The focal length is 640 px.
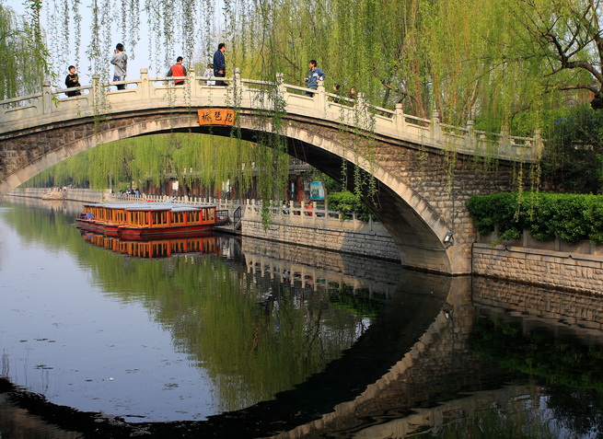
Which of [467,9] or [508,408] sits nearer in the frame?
[508,408]

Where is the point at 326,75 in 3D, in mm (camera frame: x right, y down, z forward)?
(559, -3252, 14414)

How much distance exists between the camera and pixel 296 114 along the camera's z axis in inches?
499

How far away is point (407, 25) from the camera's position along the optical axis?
15.6m

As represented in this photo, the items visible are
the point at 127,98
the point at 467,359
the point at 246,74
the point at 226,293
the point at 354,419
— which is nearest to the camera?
the point at 354,419

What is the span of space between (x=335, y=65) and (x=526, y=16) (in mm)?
3753

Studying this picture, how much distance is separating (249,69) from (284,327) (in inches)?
433

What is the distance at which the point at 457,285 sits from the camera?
1409 centimetres

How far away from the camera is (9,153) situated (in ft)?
34.0

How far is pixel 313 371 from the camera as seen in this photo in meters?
8.62

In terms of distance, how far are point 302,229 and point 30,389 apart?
1443cm

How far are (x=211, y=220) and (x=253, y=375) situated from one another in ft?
66.1

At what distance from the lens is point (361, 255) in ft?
62.3

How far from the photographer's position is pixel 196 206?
29.1 metres

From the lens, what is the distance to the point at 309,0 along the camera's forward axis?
12805 mm

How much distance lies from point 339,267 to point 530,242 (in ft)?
18.6

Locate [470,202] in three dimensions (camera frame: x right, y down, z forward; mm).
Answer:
(3861, -399, 14602)

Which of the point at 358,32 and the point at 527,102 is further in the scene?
the point at 527,102

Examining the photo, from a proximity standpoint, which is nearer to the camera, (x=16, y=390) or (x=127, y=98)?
(x=16, y=390)

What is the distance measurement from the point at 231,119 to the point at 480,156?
5684mm

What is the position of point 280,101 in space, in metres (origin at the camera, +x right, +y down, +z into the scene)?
(-0.28, -1.59, 8.62)

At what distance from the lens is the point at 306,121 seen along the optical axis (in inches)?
507

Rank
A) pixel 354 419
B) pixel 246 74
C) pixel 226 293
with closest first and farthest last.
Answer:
pixel 354 419 < pixel 226 293 < pixel 246 74
